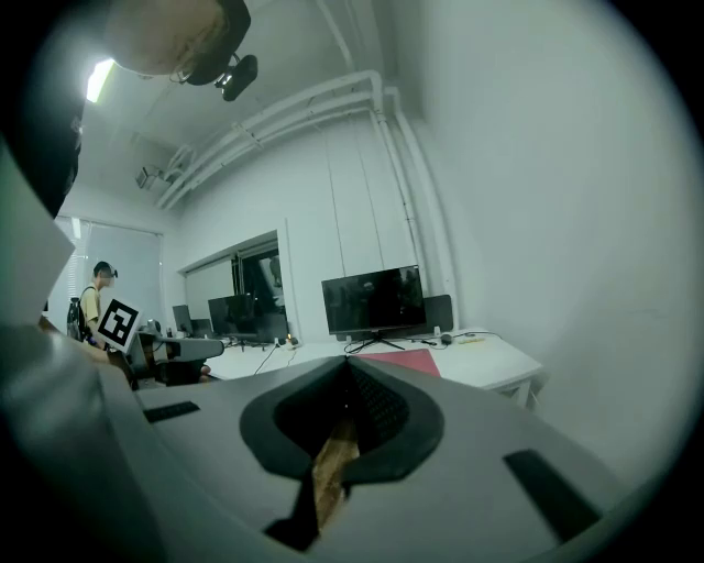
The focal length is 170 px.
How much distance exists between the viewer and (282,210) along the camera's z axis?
57.68 inches

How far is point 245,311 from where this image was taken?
1210mm

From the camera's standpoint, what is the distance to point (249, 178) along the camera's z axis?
1.61 m

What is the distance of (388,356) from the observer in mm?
836

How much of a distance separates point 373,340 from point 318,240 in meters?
0.90

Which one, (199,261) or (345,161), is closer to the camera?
(345,161)

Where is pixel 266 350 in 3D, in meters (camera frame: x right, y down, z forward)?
(-0.662, 0.591, 1.187)

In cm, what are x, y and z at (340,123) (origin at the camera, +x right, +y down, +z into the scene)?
(-9.4, -159.6, 136.8)

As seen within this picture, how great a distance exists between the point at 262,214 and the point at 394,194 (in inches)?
50.41

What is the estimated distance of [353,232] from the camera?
129.5cm

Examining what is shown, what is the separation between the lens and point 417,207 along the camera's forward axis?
3.802 feet

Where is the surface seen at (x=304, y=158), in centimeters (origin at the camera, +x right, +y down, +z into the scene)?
(-45.5, -118.3, 143.5)

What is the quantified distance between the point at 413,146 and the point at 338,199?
30.91 inches

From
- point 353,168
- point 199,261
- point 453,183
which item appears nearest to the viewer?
point 453,183

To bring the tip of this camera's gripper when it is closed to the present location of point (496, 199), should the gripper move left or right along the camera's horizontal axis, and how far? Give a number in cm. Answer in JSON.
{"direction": "right", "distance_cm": 78.1}

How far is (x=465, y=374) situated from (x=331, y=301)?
2.741 feet

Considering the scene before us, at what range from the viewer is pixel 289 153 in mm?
1483

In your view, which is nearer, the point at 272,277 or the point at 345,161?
the point at 345,161

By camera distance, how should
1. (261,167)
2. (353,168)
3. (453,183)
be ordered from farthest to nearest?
(261,167), (353,168), (453,183)

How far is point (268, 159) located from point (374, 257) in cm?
164.7

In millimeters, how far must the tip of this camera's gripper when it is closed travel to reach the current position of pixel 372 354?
896

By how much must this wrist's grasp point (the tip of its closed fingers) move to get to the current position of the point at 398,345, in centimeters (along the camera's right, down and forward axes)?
(31.2, 37.7, 85.6)

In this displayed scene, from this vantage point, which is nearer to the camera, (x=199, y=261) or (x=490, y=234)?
(x=490, y=234)

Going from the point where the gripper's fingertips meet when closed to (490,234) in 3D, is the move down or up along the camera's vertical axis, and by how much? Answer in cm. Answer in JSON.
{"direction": "up", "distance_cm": 29.6}

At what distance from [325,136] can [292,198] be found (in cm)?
75.2

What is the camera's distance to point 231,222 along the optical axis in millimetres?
1645

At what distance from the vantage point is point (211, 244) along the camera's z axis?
68.18 inches
